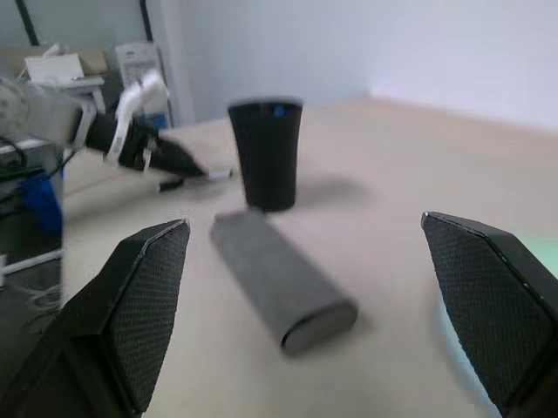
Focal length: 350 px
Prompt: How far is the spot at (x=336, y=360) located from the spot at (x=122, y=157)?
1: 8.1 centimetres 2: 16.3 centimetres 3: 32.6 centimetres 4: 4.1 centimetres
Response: 3

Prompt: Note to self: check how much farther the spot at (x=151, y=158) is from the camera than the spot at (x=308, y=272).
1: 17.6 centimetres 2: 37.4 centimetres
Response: 1

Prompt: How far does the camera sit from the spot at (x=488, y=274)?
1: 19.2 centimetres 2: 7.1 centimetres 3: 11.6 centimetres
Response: 2

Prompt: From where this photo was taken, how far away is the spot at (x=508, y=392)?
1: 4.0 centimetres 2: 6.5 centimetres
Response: 2

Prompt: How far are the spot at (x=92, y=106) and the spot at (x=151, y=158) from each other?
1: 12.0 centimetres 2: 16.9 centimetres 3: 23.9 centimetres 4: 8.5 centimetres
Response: 4

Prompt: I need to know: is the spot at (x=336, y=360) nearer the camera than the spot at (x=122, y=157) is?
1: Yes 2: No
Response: 1

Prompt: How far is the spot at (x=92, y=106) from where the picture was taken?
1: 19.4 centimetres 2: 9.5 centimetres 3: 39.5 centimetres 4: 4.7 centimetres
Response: 3

